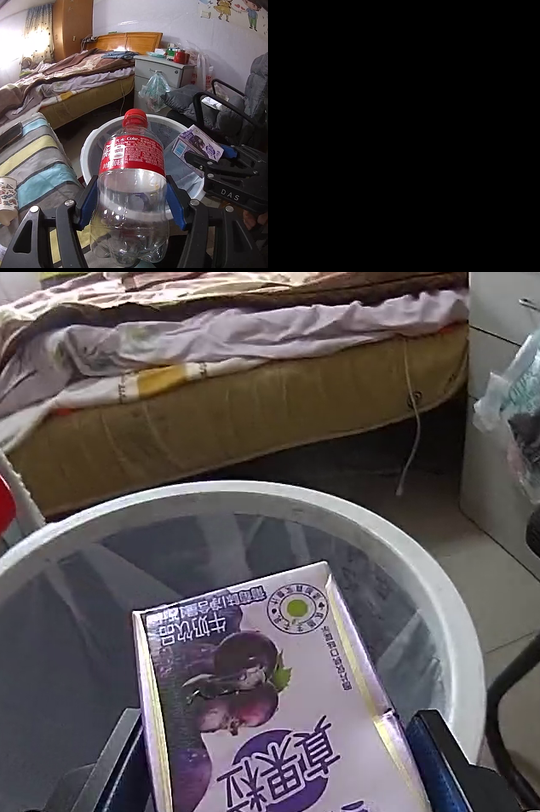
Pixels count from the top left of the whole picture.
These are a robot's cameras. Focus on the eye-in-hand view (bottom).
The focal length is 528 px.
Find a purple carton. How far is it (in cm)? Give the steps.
Pixel: (282, 733)
Opposite edges: (149, 773), (393, 706)
Size in pixels = sqrt((393 - 149)^2 + (773 - 706)^2) = 253 px
True size ≈ 4.9 cm
Distance from the camera = focal length * true size / size in pixels = 528 * 4.9 / 253 = 10.2 cm
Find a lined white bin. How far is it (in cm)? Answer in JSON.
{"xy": [461, 624], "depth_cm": 18.0}
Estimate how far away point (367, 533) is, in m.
0.228
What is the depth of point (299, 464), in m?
1.100
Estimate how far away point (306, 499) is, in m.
0.250
